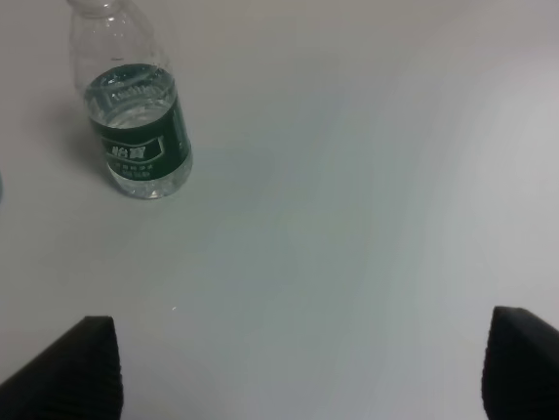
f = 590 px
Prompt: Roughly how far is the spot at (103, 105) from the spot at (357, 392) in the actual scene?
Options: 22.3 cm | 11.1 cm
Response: 22.3 cm

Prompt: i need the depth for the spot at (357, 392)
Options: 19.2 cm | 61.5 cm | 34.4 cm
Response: 34.4 cm

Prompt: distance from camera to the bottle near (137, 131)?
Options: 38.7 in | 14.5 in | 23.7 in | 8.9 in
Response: 14.5 in

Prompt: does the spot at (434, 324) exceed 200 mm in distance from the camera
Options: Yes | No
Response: Yes

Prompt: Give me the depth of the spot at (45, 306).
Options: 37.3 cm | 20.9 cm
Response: 37.3 cm

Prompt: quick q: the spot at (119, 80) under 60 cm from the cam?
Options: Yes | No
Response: Yes

